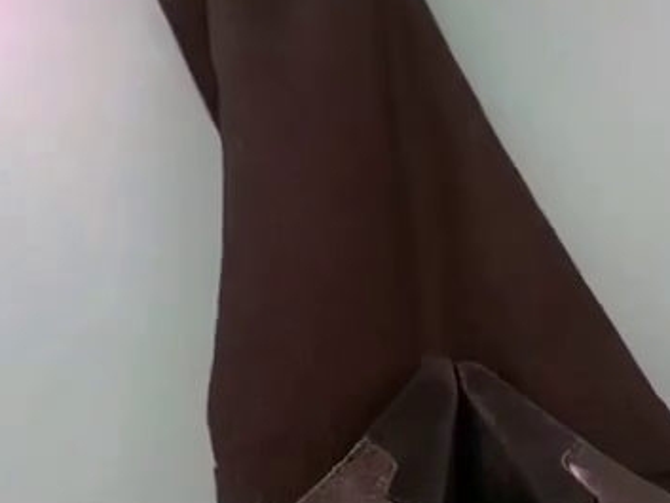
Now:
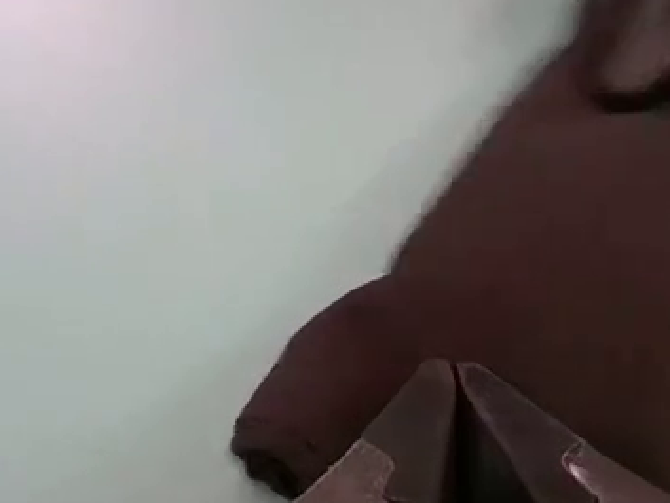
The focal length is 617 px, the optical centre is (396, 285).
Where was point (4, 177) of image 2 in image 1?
out of view
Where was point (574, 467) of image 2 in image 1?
on the gripper
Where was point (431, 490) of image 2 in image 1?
on the gripper
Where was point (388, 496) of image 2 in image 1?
on the gripper
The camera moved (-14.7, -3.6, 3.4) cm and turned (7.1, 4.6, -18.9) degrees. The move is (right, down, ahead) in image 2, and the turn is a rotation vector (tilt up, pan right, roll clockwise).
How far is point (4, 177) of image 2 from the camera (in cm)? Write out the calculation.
Match in image 1: out of view, so can't triangulate
Depth by eye ≈ 16.4 cm
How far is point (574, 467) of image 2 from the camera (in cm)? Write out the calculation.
Match in image 1: it moves with the camera, so can't triangulate
Depth by eye ≈ 6.8 cm
